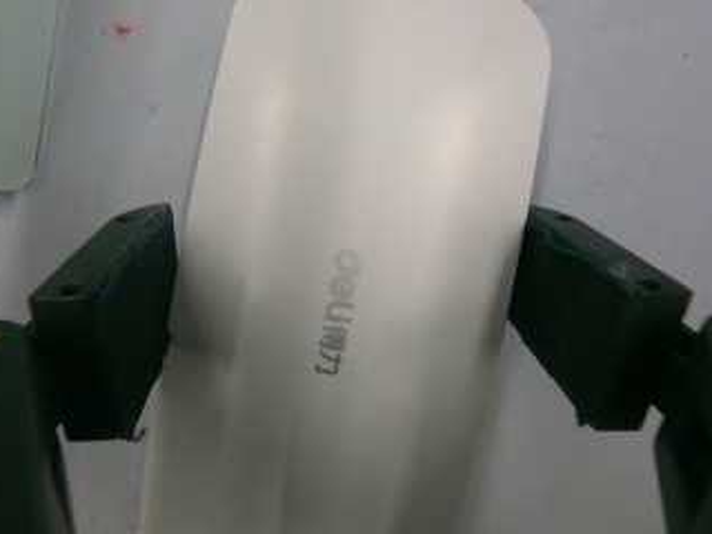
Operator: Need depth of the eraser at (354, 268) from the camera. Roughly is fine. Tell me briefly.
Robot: Roughly 4 inches from the viewpoint.
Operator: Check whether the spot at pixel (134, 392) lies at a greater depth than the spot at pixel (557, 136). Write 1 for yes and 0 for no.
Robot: 0
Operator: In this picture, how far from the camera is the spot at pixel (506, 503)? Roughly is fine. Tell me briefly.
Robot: 5 inches.
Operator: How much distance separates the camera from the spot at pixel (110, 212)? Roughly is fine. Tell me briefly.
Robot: 4 inches.
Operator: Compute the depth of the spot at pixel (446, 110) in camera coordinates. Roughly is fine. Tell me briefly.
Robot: 4 inches, roughly.
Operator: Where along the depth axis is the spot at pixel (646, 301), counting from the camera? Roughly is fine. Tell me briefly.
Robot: The depth is 3 inches.
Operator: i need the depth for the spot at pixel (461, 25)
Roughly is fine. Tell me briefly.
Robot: Around 4 inches.
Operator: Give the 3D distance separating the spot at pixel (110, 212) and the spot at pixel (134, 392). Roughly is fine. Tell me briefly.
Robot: They're about 2 inches apart.
